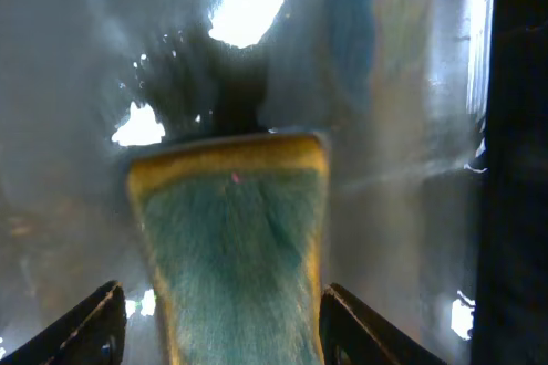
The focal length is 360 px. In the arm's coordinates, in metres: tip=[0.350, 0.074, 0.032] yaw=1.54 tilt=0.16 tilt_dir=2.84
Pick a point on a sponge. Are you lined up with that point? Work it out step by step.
Sponge: at (230, 248)
Where the gripper would land: (217, 249)
Offset right in the image ≈ 0.005 m
Offset up in the image ≈ 0.001 m
Image right, in the arm's axes = (cos(yaw), sin(yaw)) = (cos(1.54), sin(1.54)) = (0.031, 1.000)
Image up, in the arm's axes = (-sin(yaw), cos(yaw)) = (-1.000, 0.031)
Move = offset right × image right + offset up × image up = 0.005 × (0.031, 1.000) + 0.001 × (-1.000, 0.031) = (-0.001, 0.005) m
Goal = tip + move = (0.350, 0.074) + (-0.001, 0.005) = (0.349, 0.079) m
Length of the move = √((-0.001)² + 0.005²) = 0.005 m
Lined up (within 0.02 m)? 0.005 < 0.02, so yes
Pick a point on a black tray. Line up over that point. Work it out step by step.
Black tray: at (37, 138)
Where the gripper would land: (217, 249)
Offset right in the image ≈ -0.057 m
Offset up in the image ≈ 0.038 m
Image right, in the arm's axes = (cos(yaw), sin(yaw)) = (cos(1.54), sin(1.54)) = (0.031, 1.000)
Image up, in the arm's axes = (-sin(yaw), cos(yaw)) = (-1.000, 0.031)
Move = offset right × image right + offset up × image up = -0.057 × (0.031, 1.000) + 0.038 × (-1.000, 0.031) = (-0.040, -0.056) m
Goal = tip + move = (0.350, 0.074) + (-0.040, -0.056) = (0.310, 0.018) m
Length of the move = √((-0.040)² + (-0.056)²) = 0.069 m
Already lined up (within 0.02 m)? 0.069 ≥ 0.02, so no
